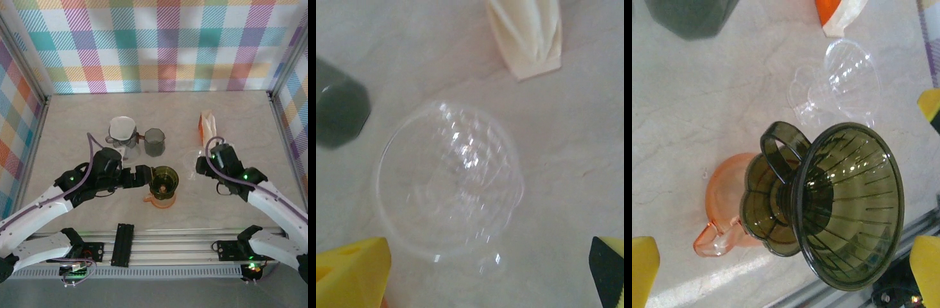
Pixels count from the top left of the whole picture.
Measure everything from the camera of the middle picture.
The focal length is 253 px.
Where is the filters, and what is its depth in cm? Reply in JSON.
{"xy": [528, 35], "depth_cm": 22.8}
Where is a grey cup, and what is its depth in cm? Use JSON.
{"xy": [322, 112], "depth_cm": 24.5}
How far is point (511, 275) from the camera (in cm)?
21.9
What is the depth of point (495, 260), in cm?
22.5
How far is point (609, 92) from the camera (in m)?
0.238
